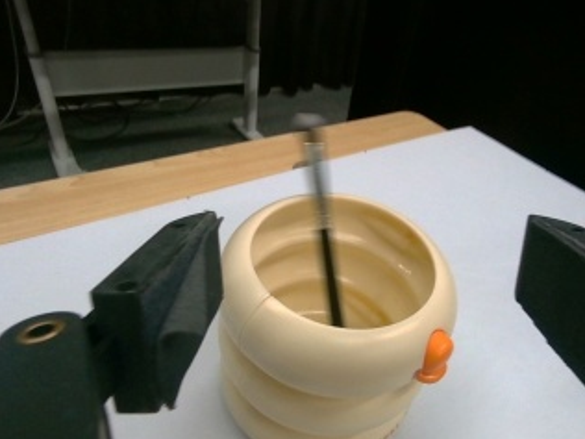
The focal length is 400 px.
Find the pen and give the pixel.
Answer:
[324, 247]

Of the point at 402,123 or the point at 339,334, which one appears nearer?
the point at 339,334

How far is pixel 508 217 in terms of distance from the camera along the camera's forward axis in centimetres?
36.9

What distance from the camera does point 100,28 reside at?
138.1cm

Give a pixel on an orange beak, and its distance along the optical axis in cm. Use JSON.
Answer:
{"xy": [437, 356], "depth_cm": 14.2}

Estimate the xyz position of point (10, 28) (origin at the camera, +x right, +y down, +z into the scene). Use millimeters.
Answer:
(-896, -610, 1367)

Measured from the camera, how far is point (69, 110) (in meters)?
1.866

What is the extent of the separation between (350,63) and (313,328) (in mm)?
2458

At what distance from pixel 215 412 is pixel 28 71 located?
1.692 meters

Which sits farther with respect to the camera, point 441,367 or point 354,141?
point 354,141

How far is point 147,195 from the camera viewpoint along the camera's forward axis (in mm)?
374

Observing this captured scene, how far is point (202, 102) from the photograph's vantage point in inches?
82.53

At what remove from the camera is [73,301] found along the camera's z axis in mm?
257

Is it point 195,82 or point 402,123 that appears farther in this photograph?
point 195,82

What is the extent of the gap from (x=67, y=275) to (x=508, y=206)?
38.1 cm

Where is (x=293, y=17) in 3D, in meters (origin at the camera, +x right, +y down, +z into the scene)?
(0.010, -1.016, 2.023)

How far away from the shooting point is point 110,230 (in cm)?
30.8

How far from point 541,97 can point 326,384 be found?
3.923ft

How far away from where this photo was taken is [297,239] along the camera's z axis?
0.208 metres
